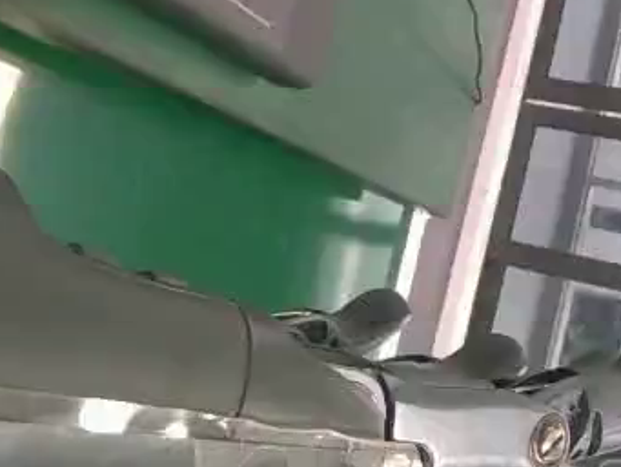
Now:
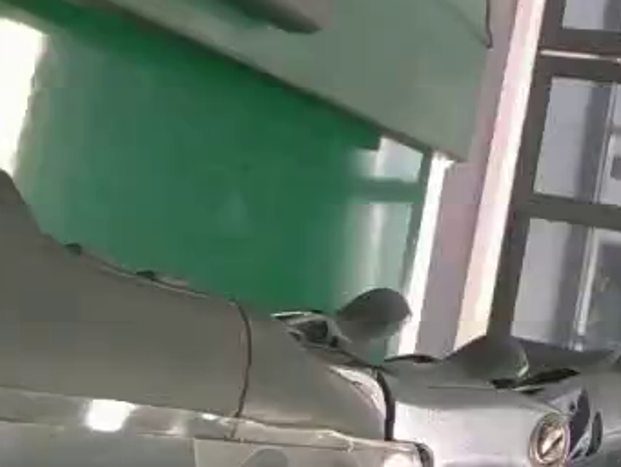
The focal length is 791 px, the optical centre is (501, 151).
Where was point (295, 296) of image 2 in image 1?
hidden
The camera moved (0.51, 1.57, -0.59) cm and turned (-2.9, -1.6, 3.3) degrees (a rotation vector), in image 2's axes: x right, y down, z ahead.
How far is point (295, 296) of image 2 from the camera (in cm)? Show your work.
Same point in image 1: hidden, so can't triangulate
Depth by eye: about 57.6 cm
